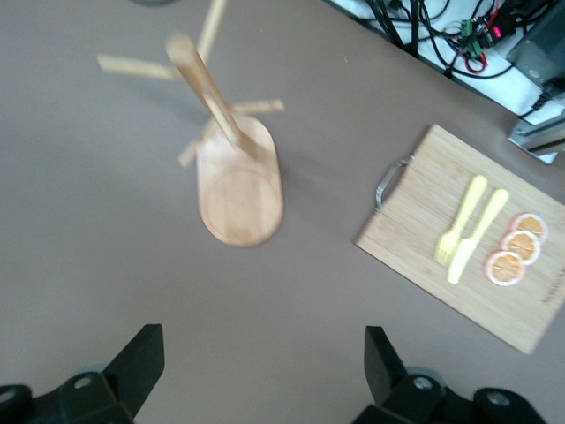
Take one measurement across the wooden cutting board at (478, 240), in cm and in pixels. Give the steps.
True size ~ 23.8 cm
Opposite edges: (441, 300), (519, 177)
Size in the image = sqrt((519 - 441)**2 + (300 - 177)**2) = 146 px
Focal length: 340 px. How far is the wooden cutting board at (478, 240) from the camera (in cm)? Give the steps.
Depth = focal length * true size / size in the image = 340 * 23.8 / 146 = 55.4 cm
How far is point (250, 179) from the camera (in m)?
0.574
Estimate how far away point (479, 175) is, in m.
0.553
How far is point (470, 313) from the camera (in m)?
0.554
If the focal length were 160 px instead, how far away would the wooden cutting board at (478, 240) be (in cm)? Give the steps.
Depth = focal length * true size / size in the image = 160 * 23.8 / 146 = 26.1 cm
